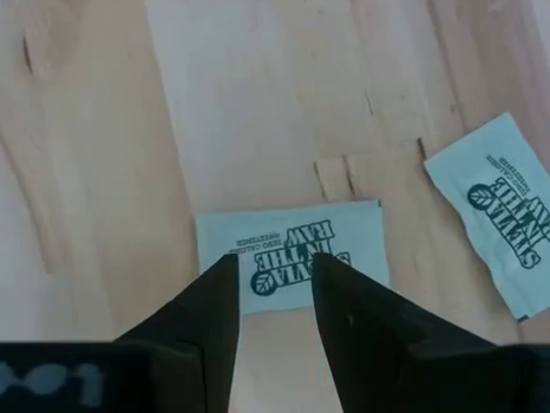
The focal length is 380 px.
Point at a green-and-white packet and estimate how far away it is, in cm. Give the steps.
Location: (277, 237)
Endpoints: (289, 209), (297, 307)
Span in the image = sqrt((297 - 289)^2 + (307 - 209)^2) = 98 px
Actual span ≈ 3.3 cm
Depth = focal length * actual span / span in the image = 380 * 3.3 / 98 = 12.8 cm
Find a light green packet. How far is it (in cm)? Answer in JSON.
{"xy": [529, 236], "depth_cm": 12.6}
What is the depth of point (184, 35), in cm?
13.2
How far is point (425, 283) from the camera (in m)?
0.127
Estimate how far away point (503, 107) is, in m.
0.129
